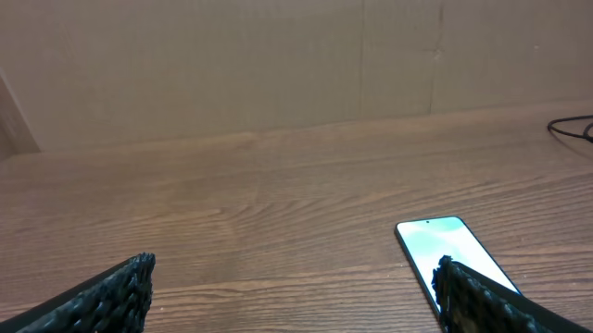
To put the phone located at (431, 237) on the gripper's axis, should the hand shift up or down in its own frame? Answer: down
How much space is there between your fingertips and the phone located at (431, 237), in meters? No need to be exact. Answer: 0.27
